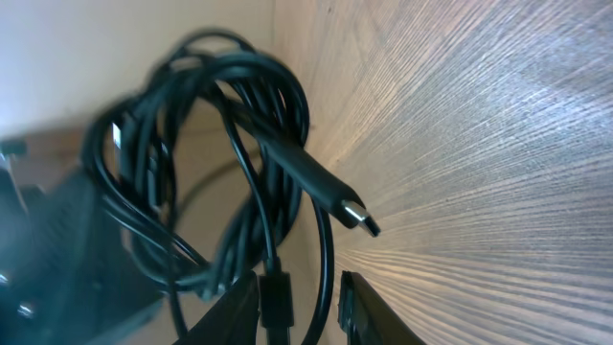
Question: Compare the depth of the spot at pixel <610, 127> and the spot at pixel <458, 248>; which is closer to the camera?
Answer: spot at pixel <610, 127>

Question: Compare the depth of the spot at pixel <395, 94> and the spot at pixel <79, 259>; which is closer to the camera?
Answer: spot at pixel <79, 259>

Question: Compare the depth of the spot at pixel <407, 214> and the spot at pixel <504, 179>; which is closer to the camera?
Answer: spot at pixel <504, 179>

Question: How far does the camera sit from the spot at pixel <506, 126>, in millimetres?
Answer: 153

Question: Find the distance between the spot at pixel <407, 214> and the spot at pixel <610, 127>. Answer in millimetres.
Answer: 168

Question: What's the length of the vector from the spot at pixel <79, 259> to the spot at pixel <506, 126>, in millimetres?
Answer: 206

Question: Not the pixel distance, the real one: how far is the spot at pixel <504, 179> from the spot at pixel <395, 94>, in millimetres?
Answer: 117

